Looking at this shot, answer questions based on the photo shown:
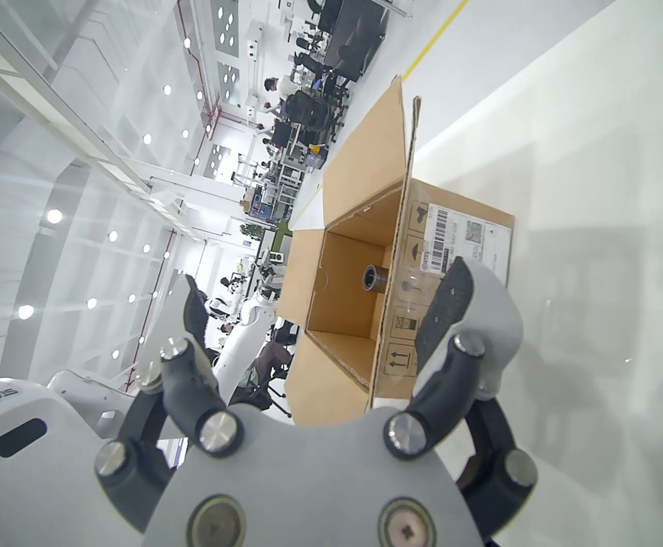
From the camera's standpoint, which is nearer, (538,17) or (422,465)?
(422,465)

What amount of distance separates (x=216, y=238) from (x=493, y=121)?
713.7 centimetres

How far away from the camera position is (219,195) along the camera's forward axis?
580.9 centimetres

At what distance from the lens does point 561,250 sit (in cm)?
23.8

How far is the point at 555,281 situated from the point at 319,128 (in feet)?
14.829

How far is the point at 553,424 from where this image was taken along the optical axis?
20.8 cm

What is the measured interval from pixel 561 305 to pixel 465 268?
238mm

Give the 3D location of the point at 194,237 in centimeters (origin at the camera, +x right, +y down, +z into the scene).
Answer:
(-347.1, -67.2, 676.7)

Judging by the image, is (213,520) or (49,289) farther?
(49,289)

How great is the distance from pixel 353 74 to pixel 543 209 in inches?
173.12

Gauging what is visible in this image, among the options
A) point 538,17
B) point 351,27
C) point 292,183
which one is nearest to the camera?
point 538,17

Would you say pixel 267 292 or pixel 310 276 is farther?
pixel 267 292

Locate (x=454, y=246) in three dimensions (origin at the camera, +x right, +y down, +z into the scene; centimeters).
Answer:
(14.8, -1.7, 26.9)

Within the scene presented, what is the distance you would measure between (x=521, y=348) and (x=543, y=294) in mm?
64

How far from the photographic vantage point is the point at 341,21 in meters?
3.088

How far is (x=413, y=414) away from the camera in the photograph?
0.061m

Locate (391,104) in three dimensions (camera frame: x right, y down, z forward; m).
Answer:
(0.083, -0.185, 0.284)

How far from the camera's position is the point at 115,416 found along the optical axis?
45.5 cm

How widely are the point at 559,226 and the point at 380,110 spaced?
0.809 feet

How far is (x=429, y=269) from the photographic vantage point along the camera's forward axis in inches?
10.18

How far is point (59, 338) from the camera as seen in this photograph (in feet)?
13.394

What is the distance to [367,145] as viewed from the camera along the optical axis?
1.136 ft

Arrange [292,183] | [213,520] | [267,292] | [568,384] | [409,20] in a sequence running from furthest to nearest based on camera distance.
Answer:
[292,183] → [409,20] → [267,292] → [568,384] → [213,520]
